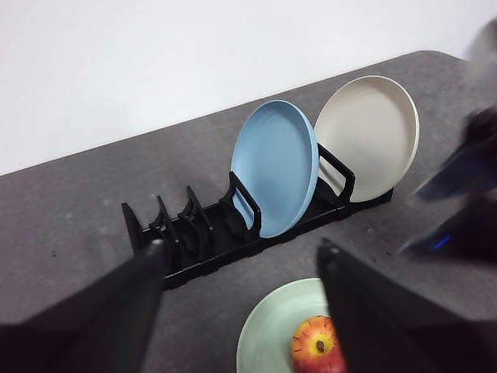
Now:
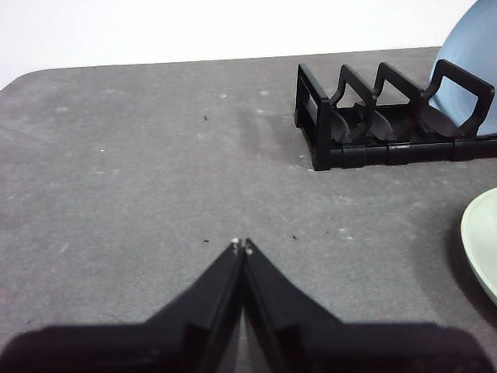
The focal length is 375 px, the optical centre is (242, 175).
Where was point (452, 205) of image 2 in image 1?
[244, 309]
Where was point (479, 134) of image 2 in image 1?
[261, 236]
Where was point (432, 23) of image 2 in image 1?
[243, 85]
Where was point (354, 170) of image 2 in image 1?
[179, 289]
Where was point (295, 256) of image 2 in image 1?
out of view
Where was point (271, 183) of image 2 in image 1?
hidden
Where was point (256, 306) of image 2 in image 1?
on the gripper
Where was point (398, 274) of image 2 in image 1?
out of view
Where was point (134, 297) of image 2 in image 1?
out of view
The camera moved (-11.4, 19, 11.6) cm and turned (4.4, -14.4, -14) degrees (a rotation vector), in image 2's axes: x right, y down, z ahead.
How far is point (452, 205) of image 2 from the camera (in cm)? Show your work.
Same point in image 1: (244, 309)
Lens distortion: small
With the camera's turn undone = (244, 309) rotated by (-4.4, 14.4, 14) degrees = (302, 354)
Parallax in x = 302 - 452 = -150 px
Pixels from centre = 302 - 242 = 60 px
Depth = (focal length * move right - pixels from centre * move ahead) / parallax = (375 * (-11.4) - 60 * 11.6) / (-150) = (-4275 - 696) / (-150) = -4971 / (-150) = 33.1 cm
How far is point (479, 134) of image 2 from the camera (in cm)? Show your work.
Same point in image 1: (261, 236)
Lens distortion: small
With the camera's turn undone = (261, 236) rotated by (-4.4, 14.4, 14) degrees = (339, 284)
Parallax in y = 284 - 134 = 150 px
Pixels from centre = 284 - 175 = 109 px
Depth = (focal length * move down - pixels from centre * move ahead) / parallax = (375 * 19 - 109 * 11.6) / 150 = (7125 - 1264.4) / 150 = 5860.6 / 150 = 39.1 cm
